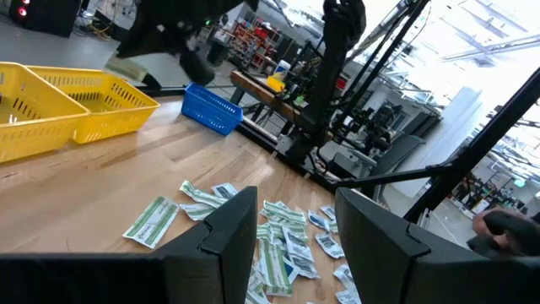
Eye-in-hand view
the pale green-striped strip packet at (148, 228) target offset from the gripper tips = 5.9 in left, 5.0 in down, 6.4 in forward
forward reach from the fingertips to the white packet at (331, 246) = 12.3 in
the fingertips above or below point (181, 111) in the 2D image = below
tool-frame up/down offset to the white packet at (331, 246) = 10.6 in down
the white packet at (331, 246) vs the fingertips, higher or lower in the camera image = lower
